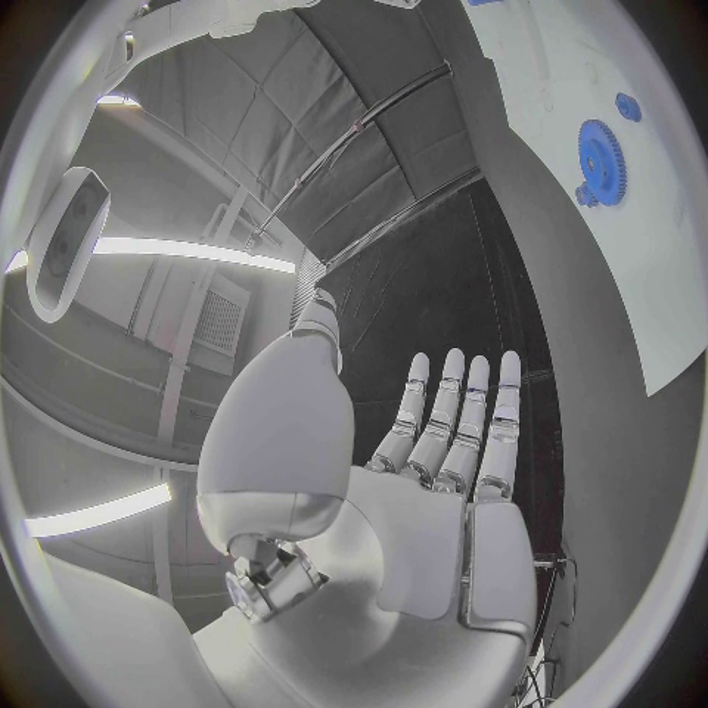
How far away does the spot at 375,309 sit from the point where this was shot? about 86.9 centimeters
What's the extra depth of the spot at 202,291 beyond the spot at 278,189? about 56.8 centimeters
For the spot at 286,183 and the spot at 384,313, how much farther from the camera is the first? about 21.0 centimeters
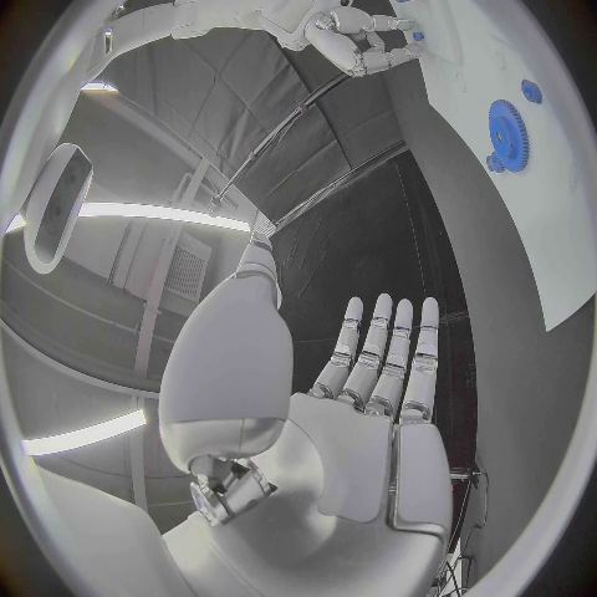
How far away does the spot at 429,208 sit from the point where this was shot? about 63.2 centimeters
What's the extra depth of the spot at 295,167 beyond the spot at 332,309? about 26.2 centimeters
